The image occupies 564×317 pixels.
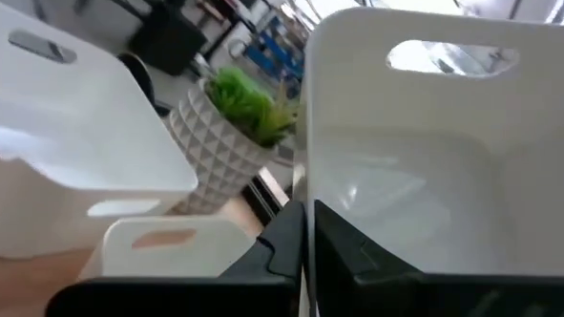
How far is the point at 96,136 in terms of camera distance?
340 mm

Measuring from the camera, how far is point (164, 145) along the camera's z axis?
11.92 inches

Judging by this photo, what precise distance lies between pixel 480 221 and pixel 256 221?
1.136 ft

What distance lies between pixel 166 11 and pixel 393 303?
121.45 inches

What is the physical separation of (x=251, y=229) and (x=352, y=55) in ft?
1.15

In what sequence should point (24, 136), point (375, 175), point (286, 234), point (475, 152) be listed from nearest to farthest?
point (286, 234)
point (375, 175)
point (475, 152)
point (24, 136)

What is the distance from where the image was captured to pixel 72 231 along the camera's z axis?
210mm

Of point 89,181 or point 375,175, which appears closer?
point 375,175

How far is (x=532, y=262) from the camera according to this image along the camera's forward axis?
0.628 ft

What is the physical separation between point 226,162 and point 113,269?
18.0 cm

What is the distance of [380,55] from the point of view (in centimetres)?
17.1

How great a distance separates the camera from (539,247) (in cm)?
19.2

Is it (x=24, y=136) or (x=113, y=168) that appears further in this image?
(x=113, y=168)

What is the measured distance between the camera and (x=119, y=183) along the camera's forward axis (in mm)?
327

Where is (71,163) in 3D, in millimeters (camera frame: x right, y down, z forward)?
(-208, 5, 300)

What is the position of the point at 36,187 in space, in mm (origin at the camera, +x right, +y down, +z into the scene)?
(-142, 17, 175)

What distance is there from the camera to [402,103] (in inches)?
8.04

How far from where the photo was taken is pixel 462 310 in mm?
35

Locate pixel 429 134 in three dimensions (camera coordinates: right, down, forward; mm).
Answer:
(108, -18, 226)

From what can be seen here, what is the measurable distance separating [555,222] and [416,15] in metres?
0.16

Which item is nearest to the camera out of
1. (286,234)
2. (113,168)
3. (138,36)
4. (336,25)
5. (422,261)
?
(286,234)

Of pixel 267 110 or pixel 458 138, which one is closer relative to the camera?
pixel 458 138

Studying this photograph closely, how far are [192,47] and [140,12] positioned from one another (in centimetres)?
51.8
